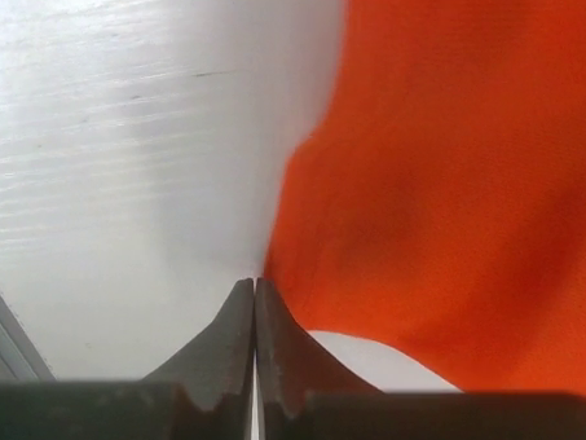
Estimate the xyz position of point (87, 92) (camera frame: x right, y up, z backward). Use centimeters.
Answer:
(-5.2, 3.2, -12.4)

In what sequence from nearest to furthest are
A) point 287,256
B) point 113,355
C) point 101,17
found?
point 101,17
point 287,256
point 113,355

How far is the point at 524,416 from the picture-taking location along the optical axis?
33 mm

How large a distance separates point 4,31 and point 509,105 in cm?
12.1

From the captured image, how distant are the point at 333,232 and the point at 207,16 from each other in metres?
0.07

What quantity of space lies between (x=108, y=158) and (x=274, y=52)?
0.05m

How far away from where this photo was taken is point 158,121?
0.13 metres

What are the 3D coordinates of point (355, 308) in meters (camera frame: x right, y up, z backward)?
(0.020, -0.029, -0.163)

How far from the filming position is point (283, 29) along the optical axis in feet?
0.38

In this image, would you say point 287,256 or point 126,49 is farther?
point 287,256

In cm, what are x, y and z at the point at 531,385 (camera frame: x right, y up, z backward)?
(7.8, -5.4, -16.8)

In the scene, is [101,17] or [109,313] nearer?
[101,17]

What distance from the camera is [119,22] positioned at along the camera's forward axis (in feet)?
0.38

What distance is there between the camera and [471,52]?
0.385ft

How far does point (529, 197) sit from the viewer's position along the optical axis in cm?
14.0

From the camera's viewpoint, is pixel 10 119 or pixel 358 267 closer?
pixel 10 119

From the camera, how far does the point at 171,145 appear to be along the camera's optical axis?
13.3cm

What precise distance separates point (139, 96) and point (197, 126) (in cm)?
1.6

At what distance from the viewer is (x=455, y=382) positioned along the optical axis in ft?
0.56

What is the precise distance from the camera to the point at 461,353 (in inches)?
6.58

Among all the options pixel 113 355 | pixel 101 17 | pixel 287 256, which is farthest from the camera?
pixel 113 355

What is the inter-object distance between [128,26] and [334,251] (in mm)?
82
